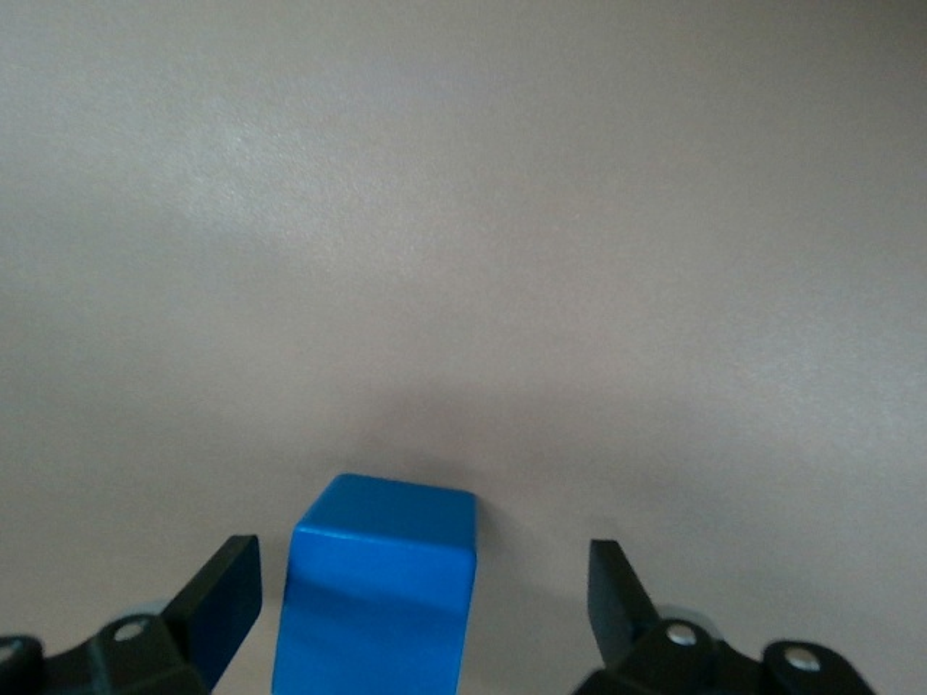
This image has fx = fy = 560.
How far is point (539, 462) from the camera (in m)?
0.19
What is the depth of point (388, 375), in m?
0.18
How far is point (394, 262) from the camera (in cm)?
18.2
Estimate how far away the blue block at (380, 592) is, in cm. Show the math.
Actual size ≈ 4.6 cm
Opposite edges: (287, 581), (468, 604)
Size in pixels = √((468 - 287)² + (604 - 581)²) = 182 px
Depth = focal length · actual size / size in pixels = 560 · 4.6 / 182 = 14.2 cm
